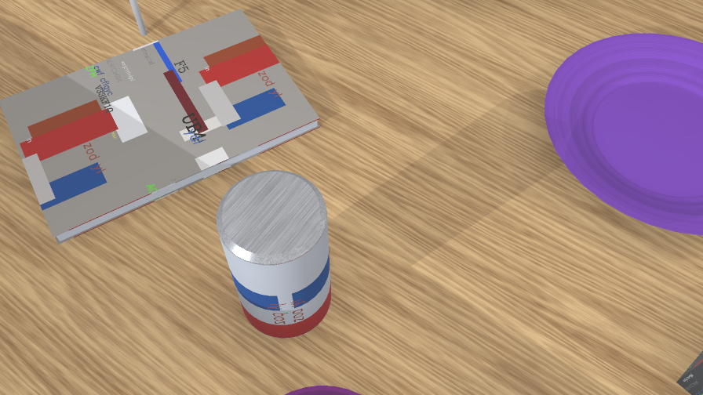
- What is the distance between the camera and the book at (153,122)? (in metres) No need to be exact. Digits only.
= 0.58
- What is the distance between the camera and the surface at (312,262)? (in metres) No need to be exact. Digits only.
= 0.41
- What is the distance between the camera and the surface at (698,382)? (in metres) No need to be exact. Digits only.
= 0.45
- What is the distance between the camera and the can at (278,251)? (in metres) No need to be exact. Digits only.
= 0.39
